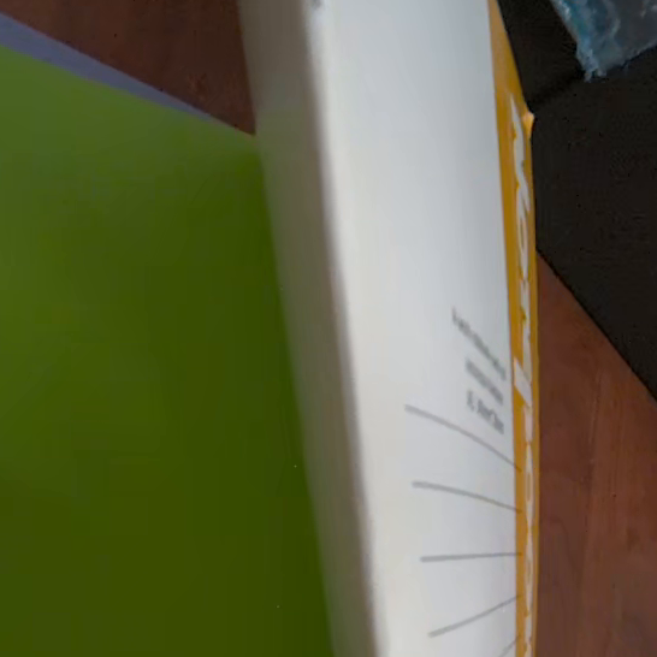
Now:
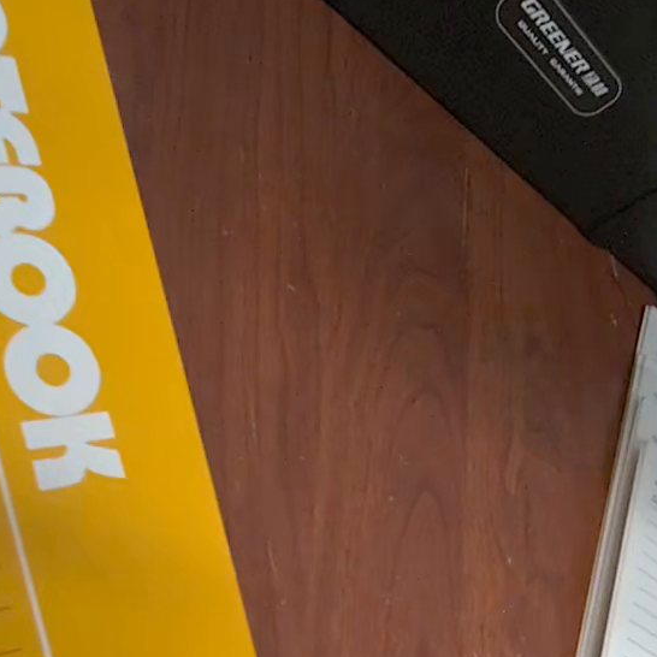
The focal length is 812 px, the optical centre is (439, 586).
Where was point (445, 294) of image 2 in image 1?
[573, 490]
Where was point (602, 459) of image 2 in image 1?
out of view
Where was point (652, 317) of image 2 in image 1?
out of view
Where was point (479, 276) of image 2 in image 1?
[599, 472]
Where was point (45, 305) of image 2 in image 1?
moved
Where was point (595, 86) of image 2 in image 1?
out of view
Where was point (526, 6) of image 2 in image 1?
out of view
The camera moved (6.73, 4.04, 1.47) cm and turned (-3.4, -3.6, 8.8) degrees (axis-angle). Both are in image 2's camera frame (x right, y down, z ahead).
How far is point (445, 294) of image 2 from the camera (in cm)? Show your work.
Same point in image 1: (573, 490)
Lens distortion: small, but non-square pixels can throw off triangulation
Depth: about 32.1 cm
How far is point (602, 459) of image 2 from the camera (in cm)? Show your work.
Same point in image 1: out of view, so can't triangulate
Depth: about 37.8 cm
